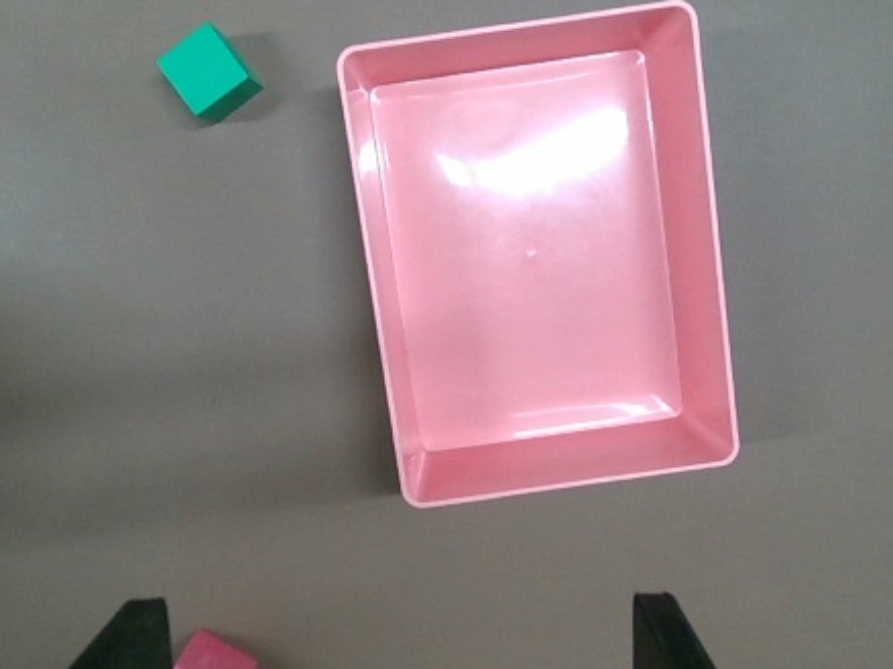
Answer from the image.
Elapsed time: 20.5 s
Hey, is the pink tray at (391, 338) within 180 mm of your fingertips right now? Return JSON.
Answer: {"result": false}
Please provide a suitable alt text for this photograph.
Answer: A pink tray and two coloured blocks on a grey surface, seen from above between gripper fingers.
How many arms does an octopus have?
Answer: Eight arms
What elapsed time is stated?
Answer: The stated elapsed time is 20.5 s.
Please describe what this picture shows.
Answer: An empty pink plastic tray rests on a grey surface with a green block to its upper left, while a partly visible pink block and two dark gripper fingers appear at the bottom edge.
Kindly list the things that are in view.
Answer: Pink tray, green block, pink block, gripper fingers
